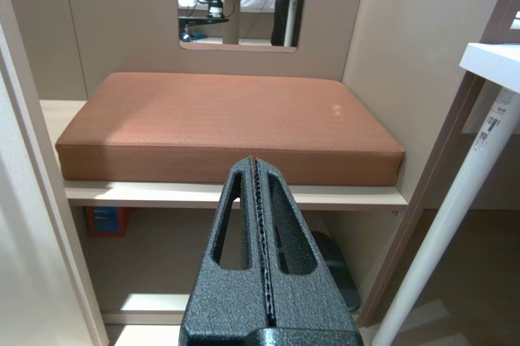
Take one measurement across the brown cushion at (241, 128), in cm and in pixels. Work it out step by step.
Real span ≈ 67.1 cm
Endpoints: (68, 125), (389, 132)
Span in pixels = √((389 - 68)² + (132 - 125)²) = 321 px
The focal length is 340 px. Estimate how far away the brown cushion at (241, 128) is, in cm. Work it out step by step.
Depth = focal length × real span / span in pixels = 340 × 67.1 / 321 = 71.1 cm
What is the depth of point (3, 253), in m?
0.579
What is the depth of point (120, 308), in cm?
84.3
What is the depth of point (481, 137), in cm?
50.9
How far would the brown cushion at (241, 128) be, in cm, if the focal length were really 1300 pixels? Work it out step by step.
Depth = focal length × real span / span in pixels = 1300 × 67.1 / 321 = 271.7 cm
